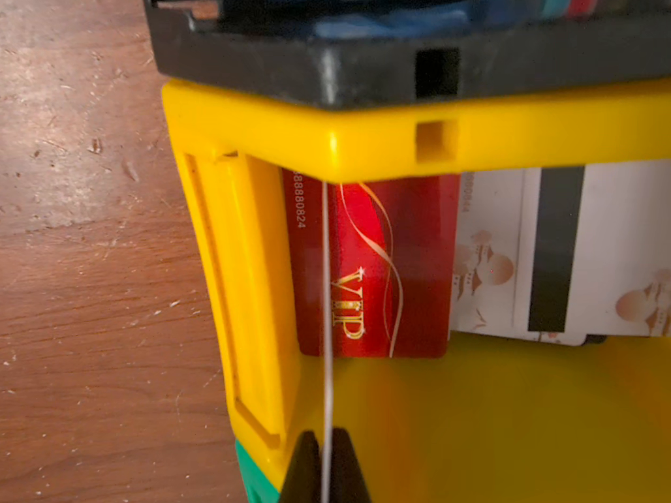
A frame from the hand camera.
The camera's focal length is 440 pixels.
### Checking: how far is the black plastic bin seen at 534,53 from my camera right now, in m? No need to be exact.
0.06

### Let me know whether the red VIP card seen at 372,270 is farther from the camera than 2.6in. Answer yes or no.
yes

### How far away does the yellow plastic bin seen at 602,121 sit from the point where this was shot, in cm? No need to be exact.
7

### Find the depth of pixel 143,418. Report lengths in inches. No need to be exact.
9

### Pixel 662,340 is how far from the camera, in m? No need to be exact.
0.17

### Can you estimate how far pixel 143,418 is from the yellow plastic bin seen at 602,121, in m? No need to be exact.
0.22

